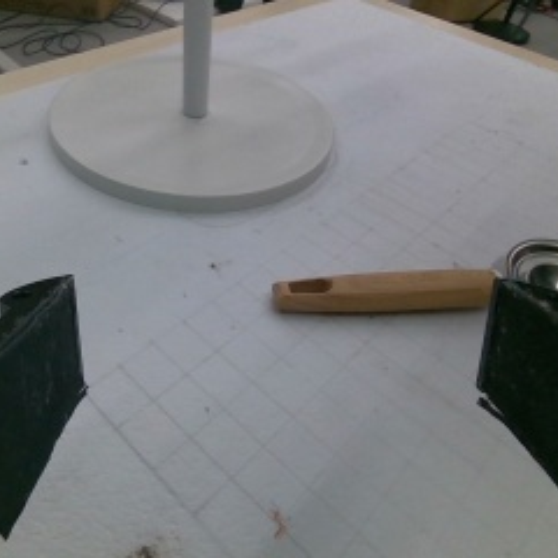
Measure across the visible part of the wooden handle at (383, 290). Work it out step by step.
True span ≈ 1.9 cm
Endpoints: (383, 272), (384, 309)
Span in pixels = √((384 - 383)² + (309 - 272)²) = 37 px
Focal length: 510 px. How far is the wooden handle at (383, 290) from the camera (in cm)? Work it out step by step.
Depth = focal length · true span / span in pixels = 510 · 1.9 / 37 = 26.2 cm
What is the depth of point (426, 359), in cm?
24.9
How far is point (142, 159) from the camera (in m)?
0.33
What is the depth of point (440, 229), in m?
0.32
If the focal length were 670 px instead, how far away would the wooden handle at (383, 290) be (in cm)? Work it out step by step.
Depth = focal length · true span / span in pixels = 670 · 1.9 / 37 = 34.4 cm
